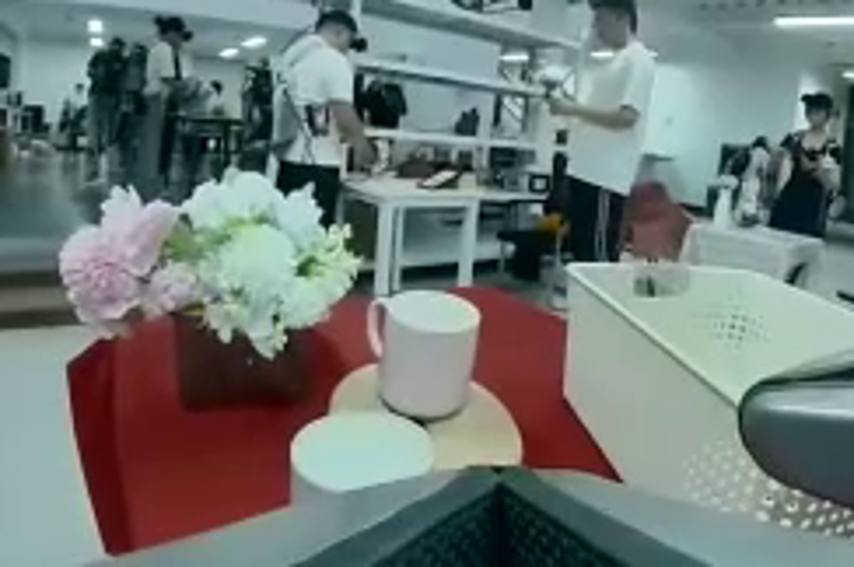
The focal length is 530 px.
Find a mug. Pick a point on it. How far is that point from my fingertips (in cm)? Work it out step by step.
Where the fingertips would meet: at (527, 458), depth ≈ 11.0 cm
Mug: at (425, 348), depth ≈ 42.9 cm
Ahead = object depth - fingertip depth = 42.9 - 11.0 = 31.9 cm
Right of the fingertips ≈ -6.2 cm
Down from the fingertips ≈ 5.7 cm
Straight-line distance = √(ahead² + right² + down²) = √(31.9² + (-6.2)² + 5.7²) = 33.0 cm
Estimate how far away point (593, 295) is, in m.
0.473
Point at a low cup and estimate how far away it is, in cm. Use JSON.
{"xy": [358, 453], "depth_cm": 27.4}
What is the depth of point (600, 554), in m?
0.070
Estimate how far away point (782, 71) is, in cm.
483.8
